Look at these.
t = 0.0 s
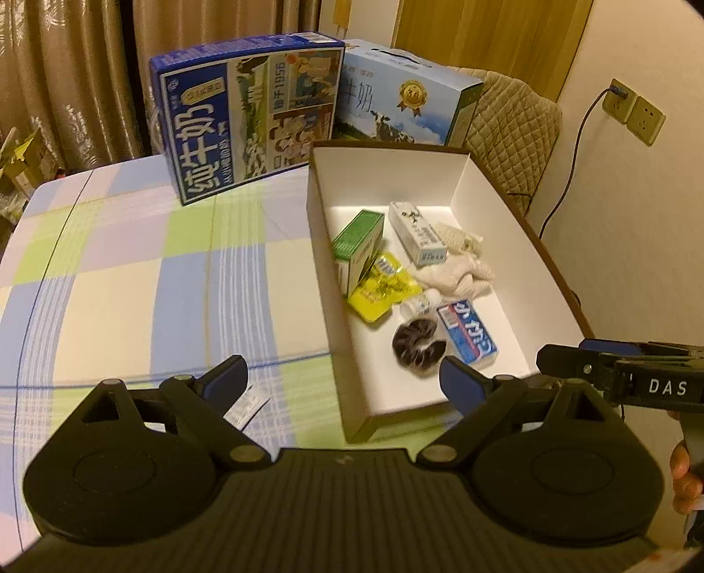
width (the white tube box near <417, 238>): 5 centimeters
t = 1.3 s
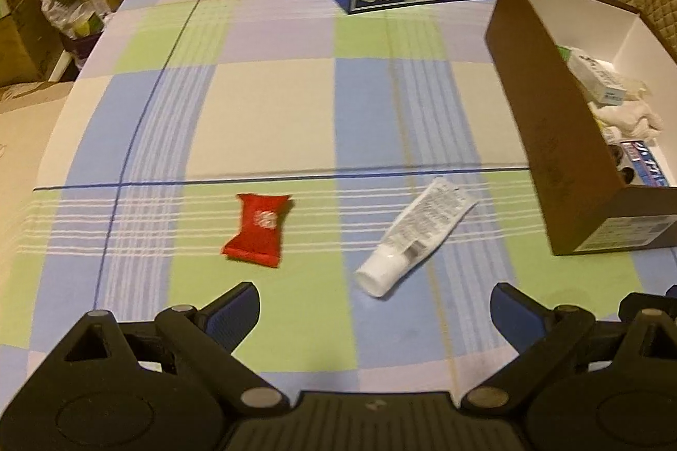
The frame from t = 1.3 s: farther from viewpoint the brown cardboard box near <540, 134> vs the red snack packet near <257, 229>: The brown cardboard box
